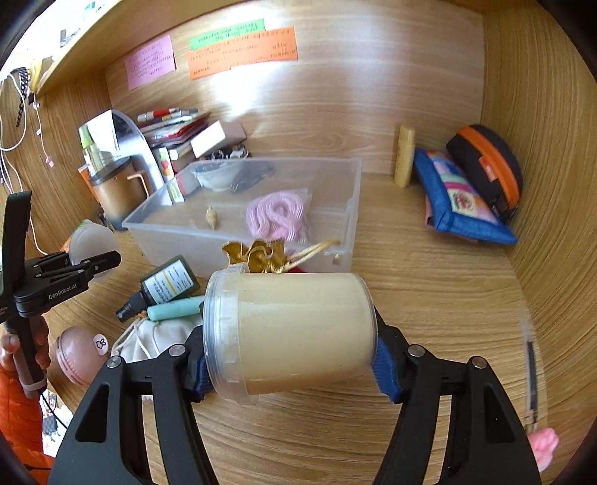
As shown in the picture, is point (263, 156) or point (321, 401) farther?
point (263, 156)

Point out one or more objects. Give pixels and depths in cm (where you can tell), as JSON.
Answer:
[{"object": "dark green spray bottle", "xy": [164, 289], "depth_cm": 18.5}, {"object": "blue zip pouch", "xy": [459, 205], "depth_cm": 20.7}, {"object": "small yellow bottle", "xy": [405, 157], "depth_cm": 30.5}, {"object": "clear plastic tub", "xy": [291, 332]}, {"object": "white drawstring bag", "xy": [149, 343], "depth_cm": 13.6}, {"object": "orange zip", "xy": [489, 160]}]

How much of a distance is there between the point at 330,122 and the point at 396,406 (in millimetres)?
393

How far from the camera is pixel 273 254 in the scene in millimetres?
148

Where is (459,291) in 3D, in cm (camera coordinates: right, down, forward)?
(17.2, 4.5, 19.4)

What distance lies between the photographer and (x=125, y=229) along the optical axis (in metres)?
0.337

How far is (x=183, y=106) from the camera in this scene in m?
0.359

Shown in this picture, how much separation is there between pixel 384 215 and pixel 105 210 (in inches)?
18.28

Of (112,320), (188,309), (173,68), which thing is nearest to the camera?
(188,309)

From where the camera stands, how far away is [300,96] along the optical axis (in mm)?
322

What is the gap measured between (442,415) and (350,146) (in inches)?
15.55

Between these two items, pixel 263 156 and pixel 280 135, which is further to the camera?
pixel 263 156

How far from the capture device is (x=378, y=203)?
31.9cm

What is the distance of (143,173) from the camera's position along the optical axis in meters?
0.303

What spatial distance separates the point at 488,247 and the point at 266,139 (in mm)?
403

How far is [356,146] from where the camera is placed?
362 millimetres

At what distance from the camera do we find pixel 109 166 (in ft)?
0.983

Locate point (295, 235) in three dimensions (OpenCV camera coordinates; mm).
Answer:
(0, -13, 237)
